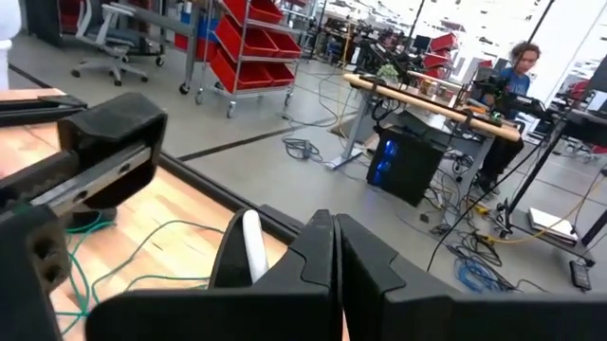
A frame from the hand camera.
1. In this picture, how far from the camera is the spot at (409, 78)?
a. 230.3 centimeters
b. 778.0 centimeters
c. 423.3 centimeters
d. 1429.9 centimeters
a
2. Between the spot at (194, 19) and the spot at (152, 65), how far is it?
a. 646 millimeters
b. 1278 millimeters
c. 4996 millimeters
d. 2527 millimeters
b
